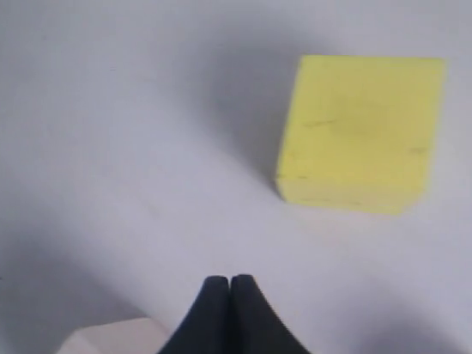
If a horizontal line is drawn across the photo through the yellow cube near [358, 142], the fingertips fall below it.
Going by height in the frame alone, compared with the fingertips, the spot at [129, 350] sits lower.
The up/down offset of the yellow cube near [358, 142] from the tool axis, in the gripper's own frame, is 3.0 centimeters up.
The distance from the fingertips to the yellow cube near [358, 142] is 9.5 centimeters.
